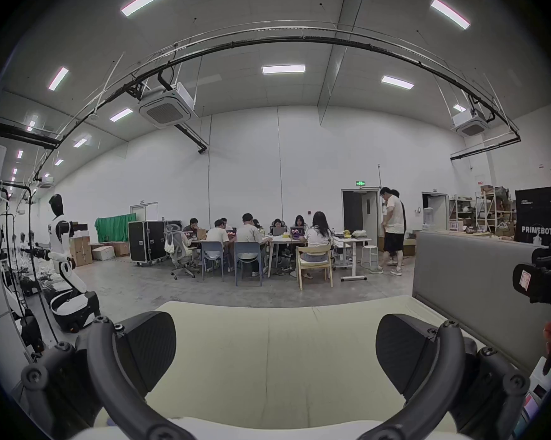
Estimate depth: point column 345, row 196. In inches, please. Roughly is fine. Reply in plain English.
From the lens, point column 345, row 196 is about 250 inches away.
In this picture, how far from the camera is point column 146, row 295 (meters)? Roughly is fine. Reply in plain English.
From where the picture was taken, point column 146, row 295 is about 2.30 meters away.
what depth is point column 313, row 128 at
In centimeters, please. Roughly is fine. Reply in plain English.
Measured from the camera, point column 313, row 128 is 582 centimeters away.
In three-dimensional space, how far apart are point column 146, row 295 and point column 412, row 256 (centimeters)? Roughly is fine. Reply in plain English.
A straight line from point column 146, row 295 to point column 412, row 256 would be 641 centimeters long.
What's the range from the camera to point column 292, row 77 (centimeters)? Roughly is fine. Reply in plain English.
The camera sees point column 292, row 77 at a depth of 429 centimeters.
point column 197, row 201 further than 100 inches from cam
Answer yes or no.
Yes
